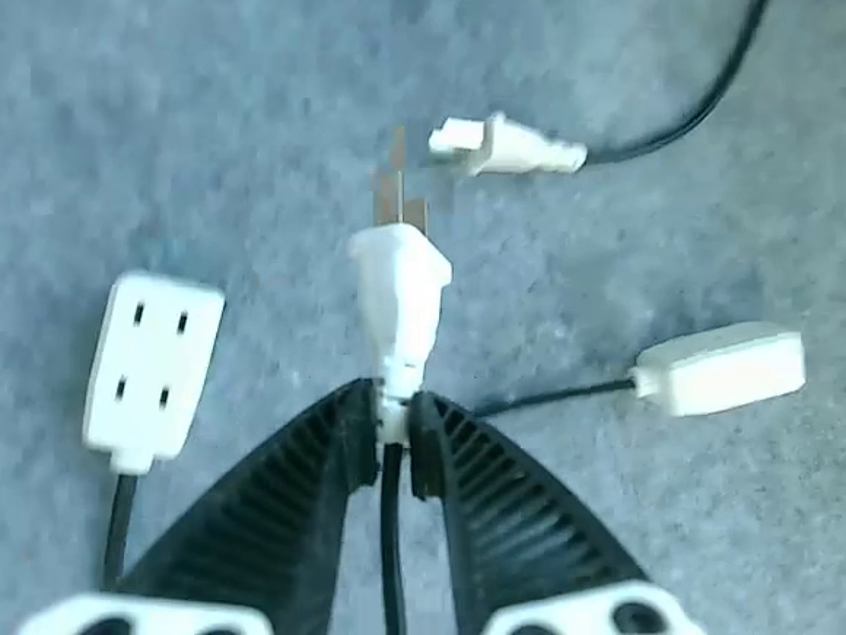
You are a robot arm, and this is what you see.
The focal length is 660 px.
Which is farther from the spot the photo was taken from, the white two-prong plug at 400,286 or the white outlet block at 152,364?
The white outlet block is further away.

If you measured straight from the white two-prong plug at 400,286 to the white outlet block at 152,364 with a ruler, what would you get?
9.3 centimeters

